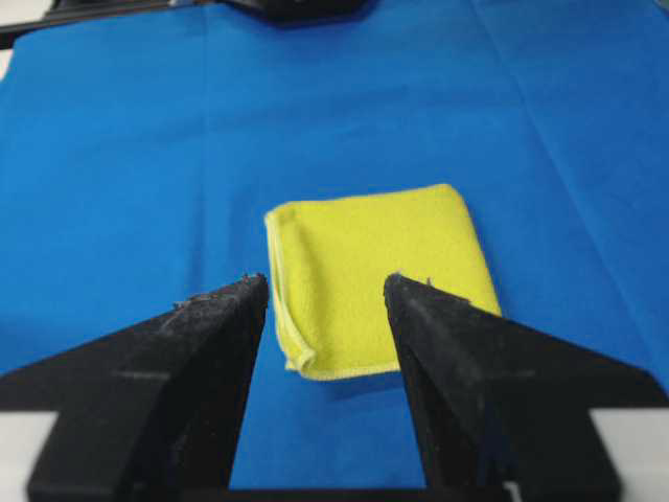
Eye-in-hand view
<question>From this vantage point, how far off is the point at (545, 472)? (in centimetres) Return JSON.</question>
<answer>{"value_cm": 7.8}</answer>
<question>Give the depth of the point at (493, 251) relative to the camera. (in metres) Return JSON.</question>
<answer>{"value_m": 0.472}</answer>
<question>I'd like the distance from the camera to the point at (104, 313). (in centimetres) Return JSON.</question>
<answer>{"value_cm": 46.7}</answer>
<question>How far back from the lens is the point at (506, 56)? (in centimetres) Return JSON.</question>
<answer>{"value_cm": 64.3}</answer>
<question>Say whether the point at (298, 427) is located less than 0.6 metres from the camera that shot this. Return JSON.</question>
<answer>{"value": true}</answer>
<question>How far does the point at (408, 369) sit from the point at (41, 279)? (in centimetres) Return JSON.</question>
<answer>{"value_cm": 42.4}</answer>
